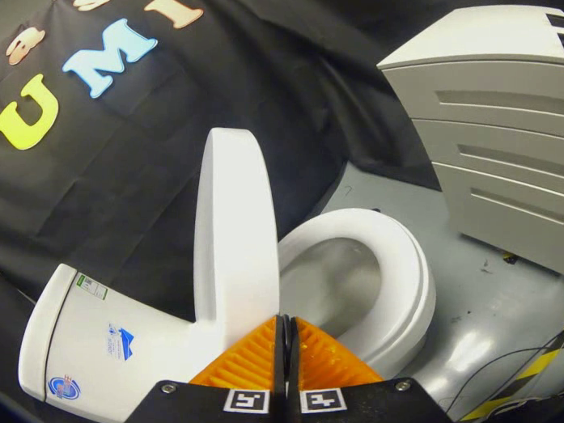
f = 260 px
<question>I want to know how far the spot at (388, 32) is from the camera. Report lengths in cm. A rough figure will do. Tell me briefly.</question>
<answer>Maybe 62 centimeters.</answer>
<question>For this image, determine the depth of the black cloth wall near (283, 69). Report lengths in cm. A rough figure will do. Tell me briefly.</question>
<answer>Depth: 104 centimeters.</answer>
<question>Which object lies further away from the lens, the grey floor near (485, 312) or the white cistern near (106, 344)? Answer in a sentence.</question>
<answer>The grey floor is further.</answer>
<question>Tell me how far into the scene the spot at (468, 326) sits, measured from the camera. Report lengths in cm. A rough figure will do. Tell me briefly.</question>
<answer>Looks like 49 centimeters.</answer>
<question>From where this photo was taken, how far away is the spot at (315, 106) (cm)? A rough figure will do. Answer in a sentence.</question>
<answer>Its depth is about 117 centimeters.</answer>
